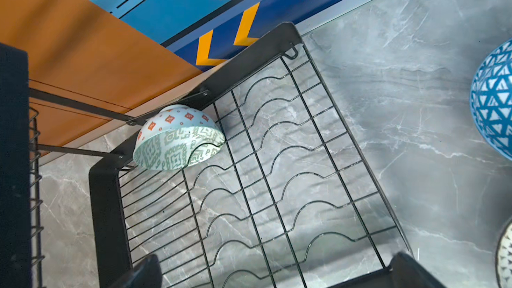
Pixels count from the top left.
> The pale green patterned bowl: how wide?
11.4 cm
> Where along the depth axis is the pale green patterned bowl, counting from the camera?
28.2 cm
